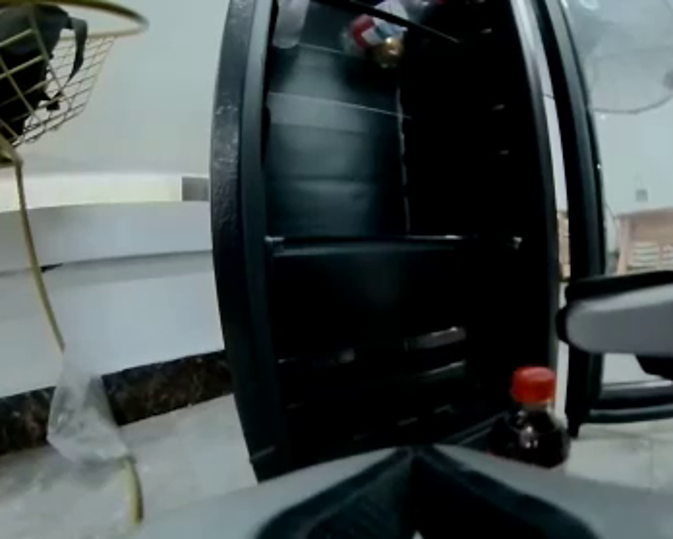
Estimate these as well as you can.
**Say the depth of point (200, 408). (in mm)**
533 millimetres

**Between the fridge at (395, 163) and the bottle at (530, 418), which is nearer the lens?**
the bottle

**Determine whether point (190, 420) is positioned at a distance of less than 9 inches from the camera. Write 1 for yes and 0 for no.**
0

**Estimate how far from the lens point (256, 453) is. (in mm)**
192 millimetres

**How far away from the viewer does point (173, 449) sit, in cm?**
39.1 centimetres

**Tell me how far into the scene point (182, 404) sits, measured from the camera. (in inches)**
21.1 inches

